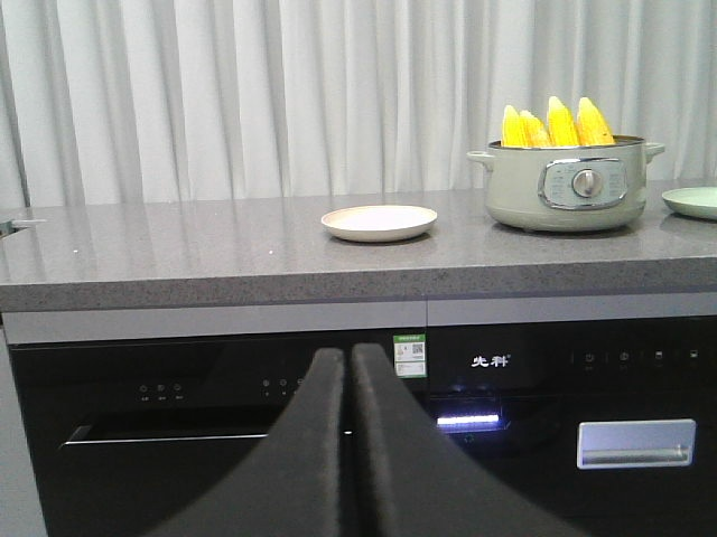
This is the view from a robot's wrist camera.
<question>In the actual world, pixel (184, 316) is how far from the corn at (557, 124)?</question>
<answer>Estimated: 68.5 cm.</answer>
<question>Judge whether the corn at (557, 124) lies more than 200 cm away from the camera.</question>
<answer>no</answer>
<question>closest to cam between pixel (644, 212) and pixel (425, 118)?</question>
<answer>Pixel (644, 212) is nearer.</answer>
